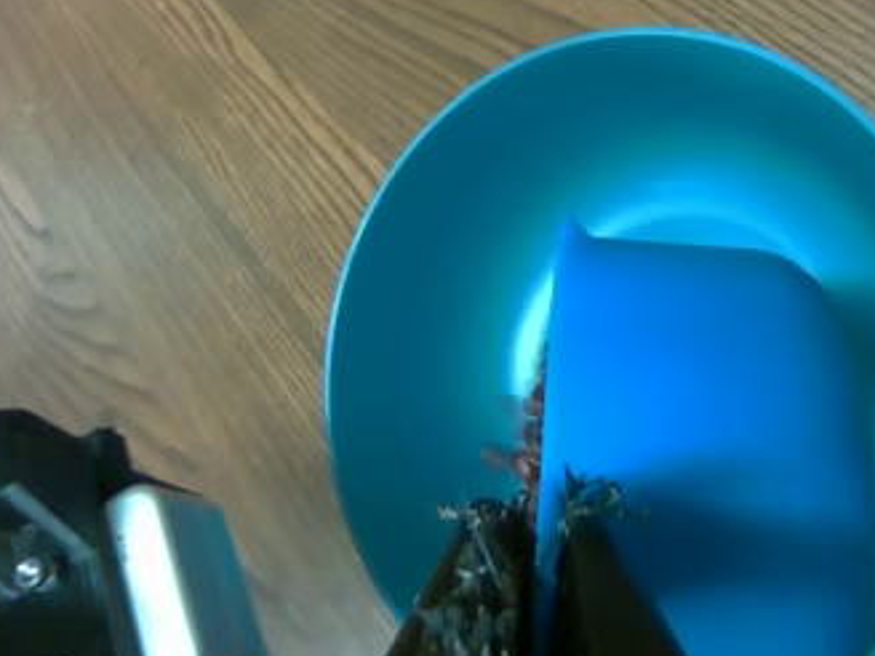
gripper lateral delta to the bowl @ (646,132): 2.5 cm to the right.
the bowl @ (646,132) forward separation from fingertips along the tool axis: 17.3 cm.
